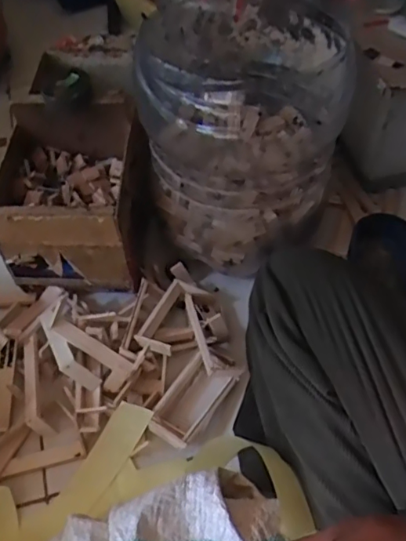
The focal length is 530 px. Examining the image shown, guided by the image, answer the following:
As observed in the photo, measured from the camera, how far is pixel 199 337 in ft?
2.120

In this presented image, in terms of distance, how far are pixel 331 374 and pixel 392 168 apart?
0.404 meters

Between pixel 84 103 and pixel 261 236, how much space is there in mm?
265

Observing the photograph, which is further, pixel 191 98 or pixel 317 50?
pixel 317 50

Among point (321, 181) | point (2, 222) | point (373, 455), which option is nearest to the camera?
point (373, 455)

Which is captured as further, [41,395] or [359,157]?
[359,157]

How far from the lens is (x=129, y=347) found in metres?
0.627

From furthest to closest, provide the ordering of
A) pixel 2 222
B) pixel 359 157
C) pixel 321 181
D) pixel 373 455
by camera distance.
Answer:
pixel 359 157, pixel 321 181, pixel 2 222, pixel 373 455

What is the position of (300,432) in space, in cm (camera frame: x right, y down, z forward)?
(10.1, 16.8, 54.5)

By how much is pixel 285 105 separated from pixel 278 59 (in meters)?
0.070

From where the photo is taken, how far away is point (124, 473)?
0.594m

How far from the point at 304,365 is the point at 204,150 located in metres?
0.255

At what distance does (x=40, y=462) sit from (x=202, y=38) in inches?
21.73

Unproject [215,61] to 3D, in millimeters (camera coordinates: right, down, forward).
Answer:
(17, -274, 706)

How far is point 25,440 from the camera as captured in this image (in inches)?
24.03

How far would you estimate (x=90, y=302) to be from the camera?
2.391ft

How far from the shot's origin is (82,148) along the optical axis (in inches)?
27.75

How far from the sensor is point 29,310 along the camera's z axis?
71.5 centimetres

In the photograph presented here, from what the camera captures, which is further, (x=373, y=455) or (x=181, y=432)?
(x=181, y=432)

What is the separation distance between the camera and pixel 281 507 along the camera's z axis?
1.723 feet

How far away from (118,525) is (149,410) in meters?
0.137

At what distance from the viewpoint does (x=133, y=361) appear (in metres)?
0.613

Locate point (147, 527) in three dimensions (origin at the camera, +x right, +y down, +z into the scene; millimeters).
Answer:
(-51, 238, 481)
